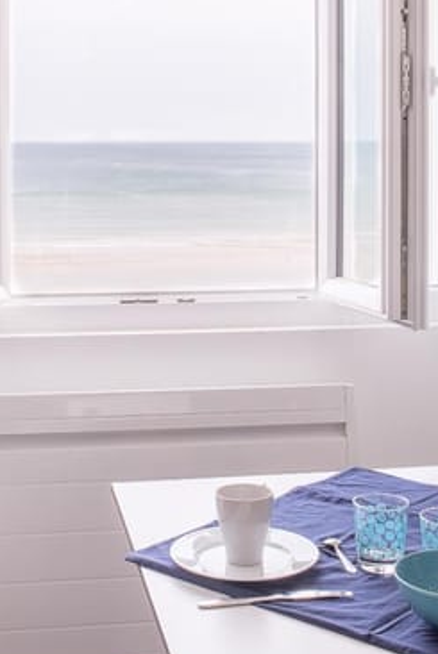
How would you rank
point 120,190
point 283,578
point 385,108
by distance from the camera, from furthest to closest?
point 120,190
point 385,108
point 283,578

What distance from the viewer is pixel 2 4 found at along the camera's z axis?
2.80 metres

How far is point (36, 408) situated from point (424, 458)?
959 millimetres

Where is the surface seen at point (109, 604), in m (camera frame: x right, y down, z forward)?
(-0.25, 0.64, 2.83)

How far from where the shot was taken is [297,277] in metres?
3.12

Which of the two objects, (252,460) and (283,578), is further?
(252,460)

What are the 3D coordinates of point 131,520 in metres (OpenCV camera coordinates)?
(-0.13, 0.29, 1.83)

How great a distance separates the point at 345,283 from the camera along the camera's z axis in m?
2.89

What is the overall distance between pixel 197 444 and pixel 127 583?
0.36 meters

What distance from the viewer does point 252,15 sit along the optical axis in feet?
10.2

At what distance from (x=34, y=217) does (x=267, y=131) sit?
0.66 metres

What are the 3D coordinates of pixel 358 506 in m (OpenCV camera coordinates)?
(0.19, 0.24, 1.64)

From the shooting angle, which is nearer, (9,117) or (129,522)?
(129,522)

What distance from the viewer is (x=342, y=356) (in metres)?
2.91

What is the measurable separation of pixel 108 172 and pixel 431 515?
1.71 meters

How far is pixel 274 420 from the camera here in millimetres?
2846

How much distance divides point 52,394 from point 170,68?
36.2 inches

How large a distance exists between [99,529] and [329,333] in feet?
2.34

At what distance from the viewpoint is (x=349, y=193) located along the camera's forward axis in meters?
2.92

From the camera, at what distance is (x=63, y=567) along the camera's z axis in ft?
9.18

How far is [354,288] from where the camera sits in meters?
2.82

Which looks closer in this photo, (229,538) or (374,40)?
(229,538)

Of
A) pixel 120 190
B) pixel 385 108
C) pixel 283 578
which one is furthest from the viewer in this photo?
pixel 120 190
